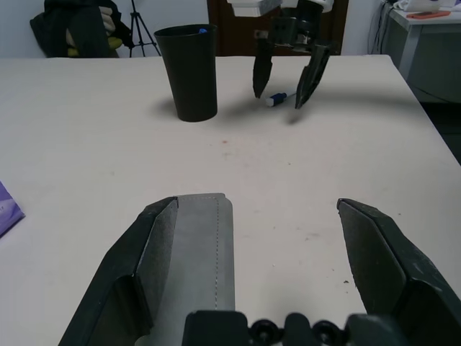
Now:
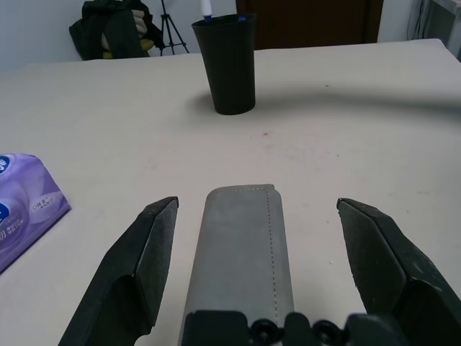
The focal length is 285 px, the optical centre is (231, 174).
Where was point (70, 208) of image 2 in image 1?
[23, 216]
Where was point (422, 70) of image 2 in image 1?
[371, 84]
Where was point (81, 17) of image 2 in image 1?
[43, 11]
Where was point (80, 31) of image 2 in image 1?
[42, 25]
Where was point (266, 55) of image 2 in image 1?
[229, 62]
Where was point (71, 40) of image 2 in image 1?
[33, 34]
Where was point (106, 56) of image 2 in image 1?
[71, 53]
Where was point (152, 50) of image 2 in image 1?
[121, 49]
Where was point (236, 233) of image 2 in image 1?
[185, 241]
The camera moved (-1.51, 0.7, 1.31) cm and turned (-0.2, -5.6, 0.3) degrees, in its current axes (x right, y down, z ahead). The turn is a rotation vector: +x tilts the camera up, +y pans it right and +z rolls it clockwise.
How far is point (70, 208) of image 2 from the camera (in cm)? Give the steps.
In image 1: (23, 216)
Lens distortion: small
With the camera's turn undone = (23, 216) rotated by (0.2, 5.6, -0.3) degrees = (63, 213)
Parallax in x = 63 - 70 = -7 px, too small to triangulate
Depth by eye: about 27.3 cm
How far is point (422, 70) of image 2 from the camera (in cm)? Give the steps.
In image 1: (371, 84)
Lens distortion: small
With the camera's turn undone = (371, 84) rotated by (0.2, 5.6, -0.3) degrees = (407, 77)
Parallax in x = 407 - 422 = -15 px
Pixels from centre = 407 - 231 = 176 px
Depth = (focal length * move right - pixels from centre * move ahead) / parallax = (285 * (-1.51) - 176 * 1.31) / (-15) = (-430.35 - 230.56) / (-15) = -660.91 / (-15) = 44.1 cm
